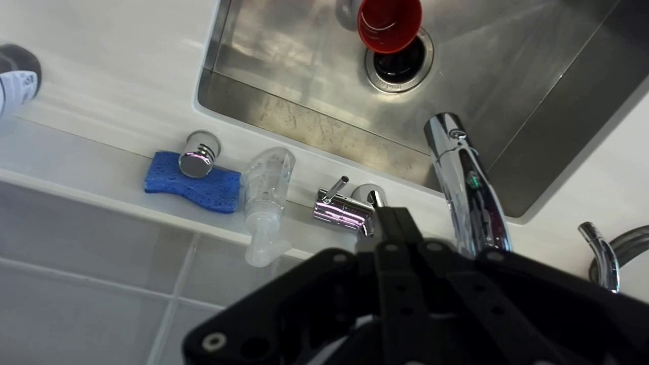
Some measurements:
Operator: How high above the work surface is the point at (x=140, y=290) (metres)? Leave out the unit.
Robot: 0.205
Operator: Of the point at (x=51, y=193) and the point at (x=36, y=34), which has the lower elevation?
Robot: point at (x=36, y=34)
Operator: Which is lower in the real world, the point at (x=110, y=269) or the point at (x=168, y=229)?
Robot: point at (x=168, y=229)
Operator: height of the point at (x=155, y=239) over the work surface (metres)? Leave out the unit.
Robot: 0.135
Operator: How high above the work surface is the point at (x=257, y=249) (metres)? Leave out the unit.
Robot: 0.181
